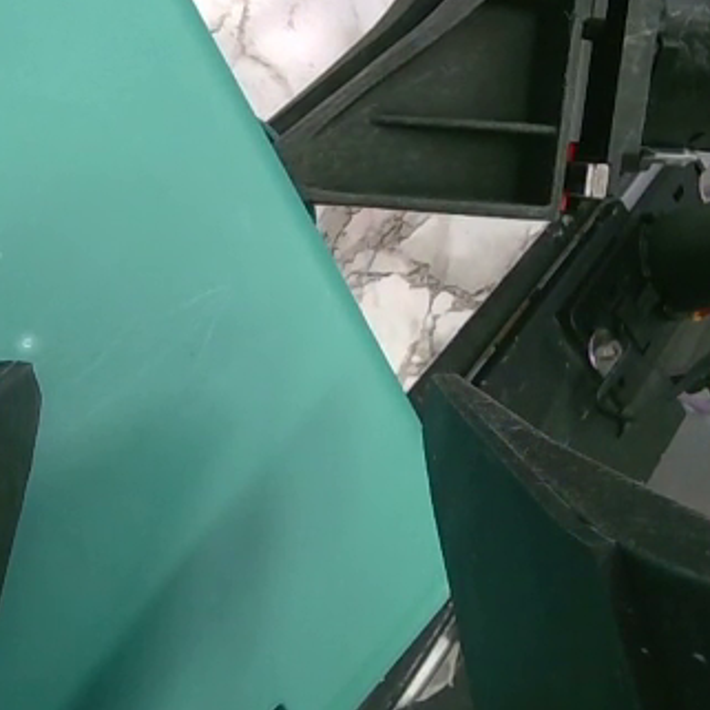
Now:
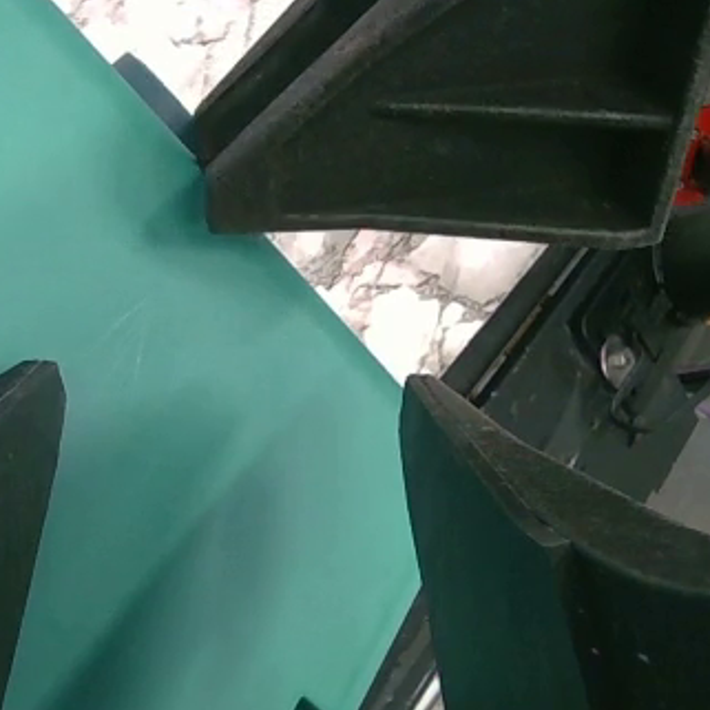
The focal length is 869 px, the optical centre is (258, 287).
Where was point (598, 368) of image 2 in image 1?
[586, 359]
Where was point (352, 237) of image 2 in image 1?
[345, 224]
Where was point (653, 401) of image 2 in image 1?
[641, 392]
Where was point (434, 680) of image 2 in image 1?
[429, 661]
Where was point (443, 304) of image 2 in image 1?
[433, 292]
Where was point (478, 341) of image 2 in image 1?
[469, 330]
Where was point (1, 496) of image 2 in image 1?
on the gripper
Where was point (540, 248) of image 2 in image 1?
[529, 241]
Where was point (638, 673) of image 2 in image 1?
on the gripper
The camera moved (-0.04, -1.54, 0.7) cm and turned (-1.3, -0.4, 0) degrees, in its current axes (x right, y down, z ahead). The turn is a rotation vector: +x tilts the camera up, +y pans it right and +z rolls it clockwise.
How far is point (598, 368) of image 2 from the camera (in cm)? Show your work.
Match in image 1: (586, 359)
Lens distortion: small
Without the rotation = (586, 359) rotated by (1.3, 0.4, 0) degrees = (592, 339)
Parallax in y = 339 − 368 = -29 px
Pixels from centre = 339 − 287 = 52 px
Depth = (focal length × move down − pixels from centre × move ahead) / parallax = (869 × (-1.54) − 52 × 0.7) / (-29) = (-1338.26 − 36.4) / (-29) = -1374.66 / (-29) = 47.4 cm
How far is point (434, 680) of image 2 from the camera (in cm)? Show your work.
Match in image 1: (429, 661)
Lens distortion: small
Without the rotation = (429, 661) rotated by (1.3, 0.4, 0) degrees = (434, 638)
Parallax in y = 638 − 680 = -42 px
Pixels from centre = 638 − 287 = 351 px
Depth = (focal length × move down − pixels from centre × move ahead) / parallax = (869 × (-1.54) − 351 × 0.7) / (-42) = (-1338.26 − 245.7) / (-42) = -1583.96 / (-42) = 37.7 cm
